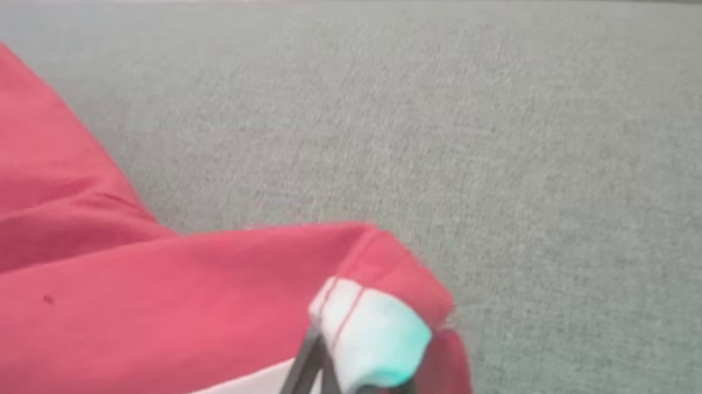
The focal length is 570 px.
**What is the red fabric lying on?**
On a grey textured surface.

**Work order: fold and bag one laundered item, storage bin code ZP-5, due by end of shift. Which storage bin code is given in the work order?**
ZP-5

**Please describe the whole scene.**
A close view shows red fabric with a white part, bunched and folded over a plain grey woven-looking surface. Dark, narrow parts of what looks like a gripper show at the bottom edge, close to the fabric. Part of the white area has a pale green tint.

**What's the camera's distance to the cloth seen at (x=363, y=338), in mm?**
About 85 mm

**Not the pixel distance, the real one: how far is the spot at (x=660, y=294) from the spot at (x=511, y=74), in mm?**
About 125 mm

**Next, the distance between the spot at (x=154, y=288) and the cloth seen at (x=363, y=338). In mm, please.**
About 60 mm

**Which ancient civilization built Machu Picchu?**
The Inca

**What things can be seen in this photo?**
A piece of red and white fabric, a grey textured surface and part of a dark gripper are in view.

